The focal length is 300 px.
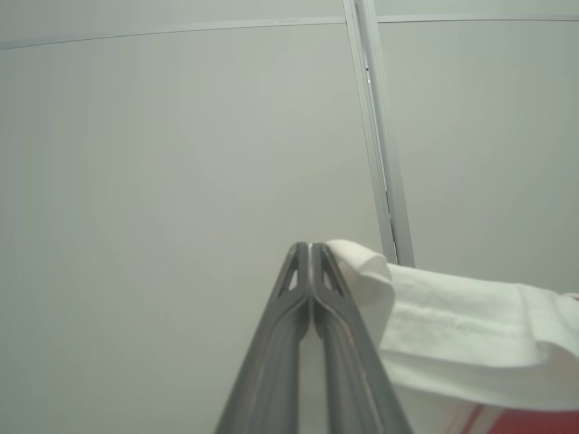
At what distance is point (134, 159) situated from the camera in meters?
0.53

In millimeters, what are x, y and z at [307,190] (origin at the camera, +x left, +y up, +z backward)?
(-33, 48, -542)

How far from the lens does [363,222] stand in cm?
54.0

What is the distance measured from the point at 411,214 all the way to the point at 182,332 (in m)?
0.46

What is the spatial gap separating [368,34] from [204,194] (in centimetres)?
43.4

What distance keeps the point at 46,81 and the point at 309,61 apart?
0.46 m

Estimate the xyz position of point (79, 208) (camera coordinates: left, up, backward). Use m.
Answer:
(0.352, 0.015, -0.522)

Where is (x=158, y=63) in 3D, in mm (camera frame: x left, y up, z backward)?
(233, 274, -540)

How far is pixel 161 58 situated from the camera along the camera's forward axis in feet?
1.77

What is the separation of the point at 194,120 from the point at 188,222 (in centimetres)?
18.0

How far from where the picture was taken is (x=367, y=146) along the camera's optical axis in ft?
1.80

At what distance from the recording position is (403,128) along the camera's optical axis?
548 mm

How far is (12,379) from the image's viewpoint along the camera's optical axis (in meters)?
0.51

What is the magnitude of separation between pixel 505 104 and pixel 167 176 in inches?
25.93

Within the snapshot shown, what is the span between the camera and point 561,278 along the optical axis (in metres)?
0.54

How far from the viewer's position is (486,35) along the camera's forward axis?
21.85 inches

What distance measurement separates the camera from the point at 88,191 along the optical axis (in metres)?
0.52

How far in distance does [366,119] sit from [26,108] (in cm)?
59.6
